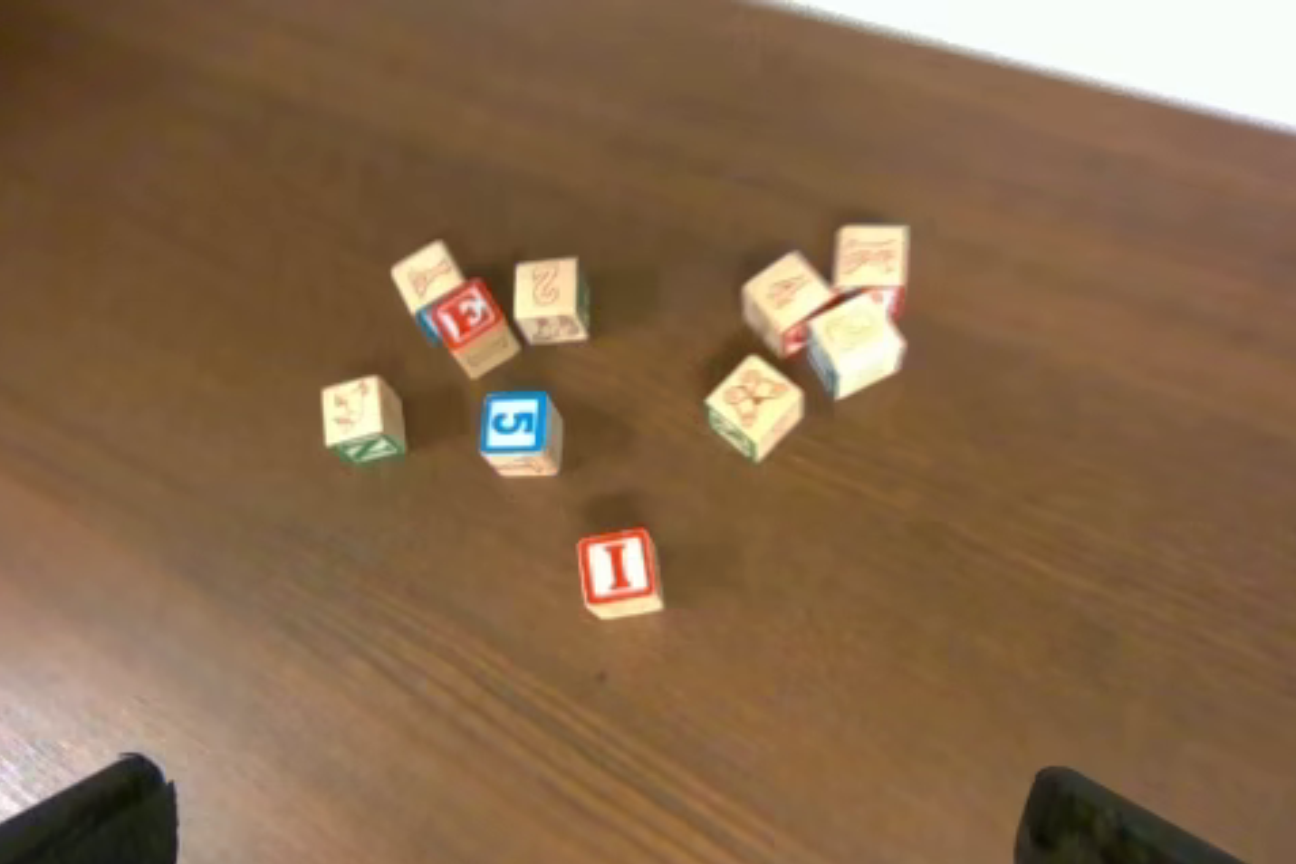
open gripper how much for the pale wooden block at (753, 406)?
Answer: Something like 3.7 centimeters.
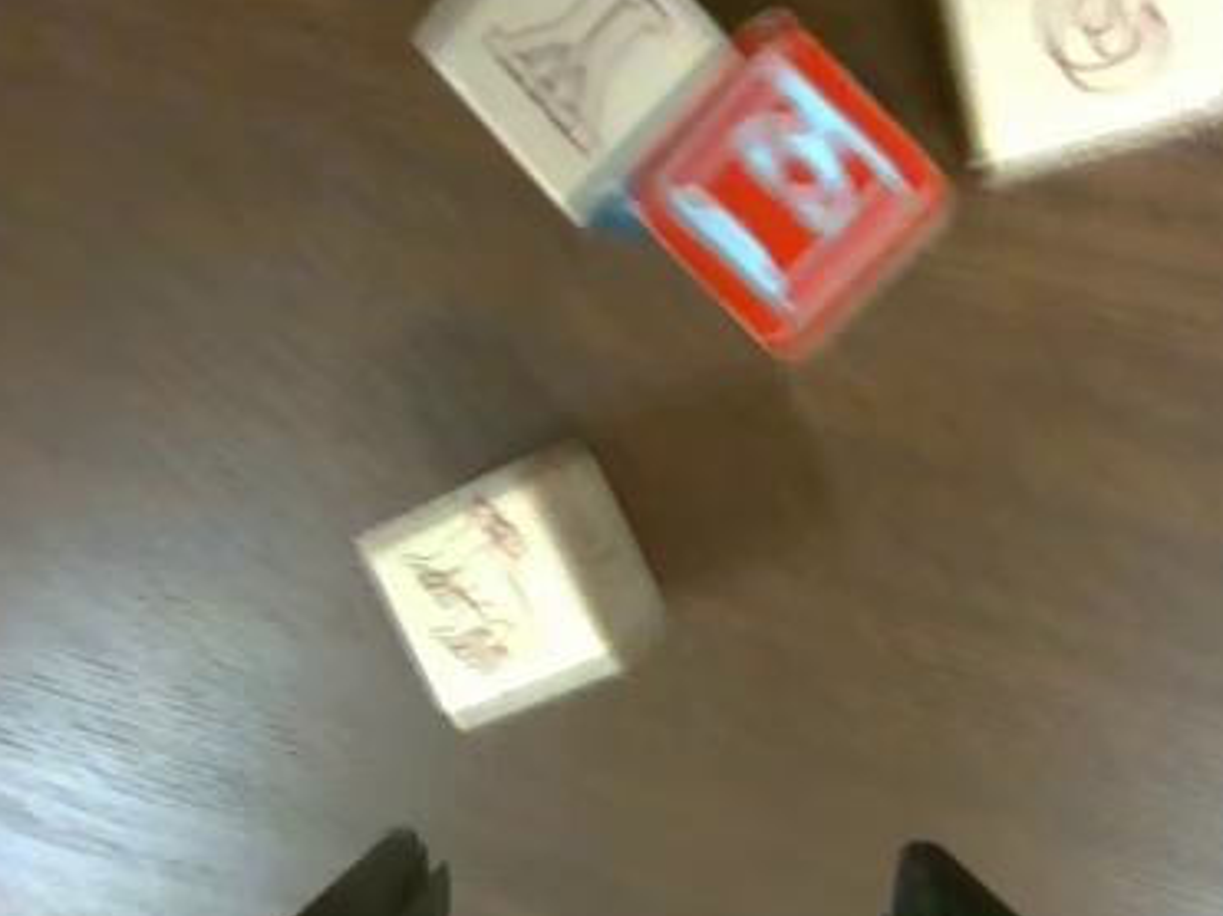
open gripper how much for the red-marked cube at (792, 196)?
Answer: Something like 3.2 centimeters.
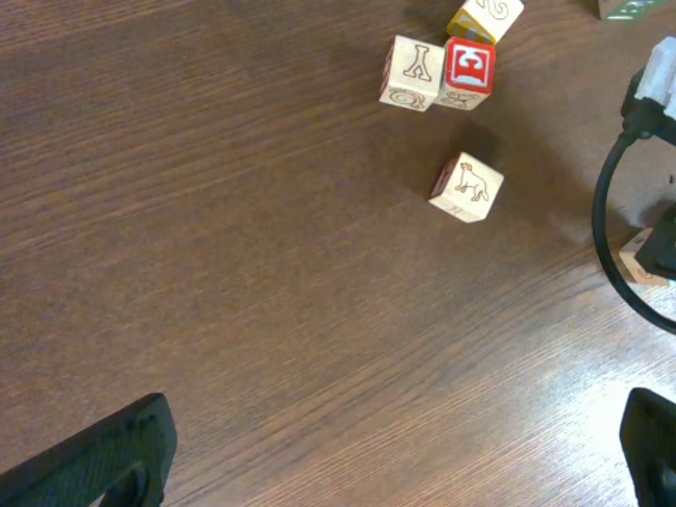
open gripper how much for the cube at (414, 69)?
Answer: Something like 3.2 centimeters.
